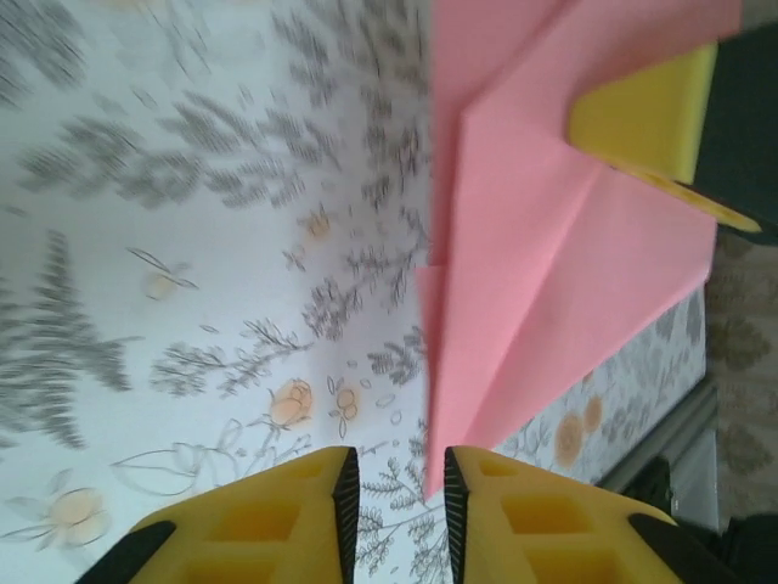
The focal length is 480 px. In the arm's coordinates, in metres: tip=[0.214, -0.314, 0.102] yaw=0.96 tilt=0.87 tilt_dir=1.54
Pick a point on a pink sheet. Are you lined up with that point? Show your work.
Pink sheet: at (561, 256)
Spot straight below the gripper: (209, 393)
Gap right in the picture: about 0.082 m
Gap up in the picture: about 0.044 m
Picture right, in the arm's axes = (cos(yaw), sin(yaw)) = (cos(0.96), sin(0.96)) = (0.574, 0.819)
Picture up, in the arm's axes = (-sin(yaw), cos(yaw)) = (-0.819, 0.574)
Move = gap right * picture right + gap up * picture up = 0.082 * (0.574, 0.819) + 0.044 * (-0.819, 0.574) = (0.011, 0.092) m
Goal = tip + move = (0.214, -0.314) + (0.011, 0.092) = (0.225, -0.222) m
Length of the move = sqrt(0.011^2 + 0.092^2) = 0.093 m
Lined up (within 0.02 m)? 0.093 >= 0.02, so no
